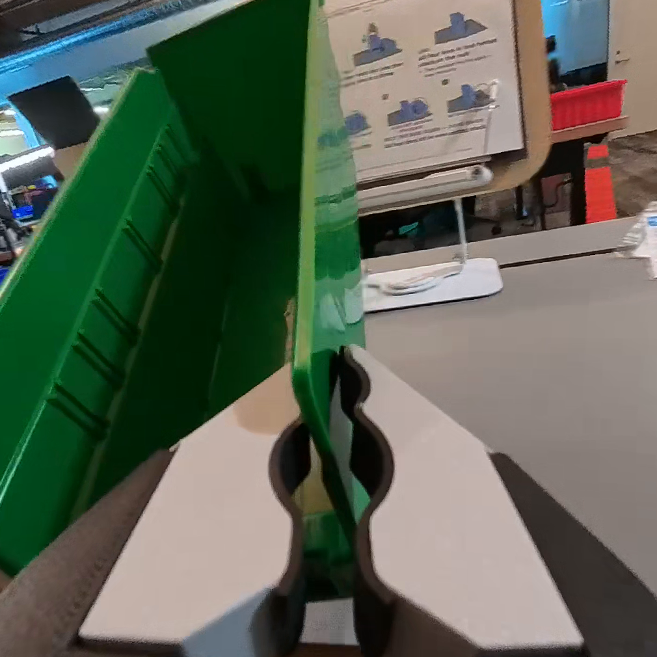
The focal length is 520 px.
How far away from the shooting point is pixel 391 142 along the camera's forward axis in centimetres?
60.3

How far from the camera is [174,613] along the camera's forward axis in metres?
0.063

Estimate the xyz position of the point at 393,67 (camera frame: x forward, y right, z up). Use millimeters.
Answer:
(610, 70, 275)

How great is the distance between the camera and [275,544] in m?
0.073

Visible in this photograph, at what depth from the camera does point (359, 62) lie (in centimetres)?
62.3

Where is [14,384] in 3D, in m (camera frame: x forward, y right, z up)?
(0.157, -0.095, -0.018)

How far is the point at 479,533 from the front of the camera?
0.246 feet

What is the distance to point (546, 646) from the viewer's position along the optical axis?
59 mm

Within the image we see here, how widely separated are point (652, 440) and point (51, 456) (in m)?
0.331

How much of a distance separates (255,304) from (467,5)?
0.480 m

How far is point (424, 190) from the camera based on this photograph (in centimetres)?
58.5

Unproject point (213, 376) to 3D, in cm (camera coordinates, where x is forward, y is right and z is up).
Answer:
(25.2, -5.6, -2.5)

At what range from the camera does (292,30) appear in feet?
1.007

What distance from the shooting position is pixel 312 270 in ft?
0.423
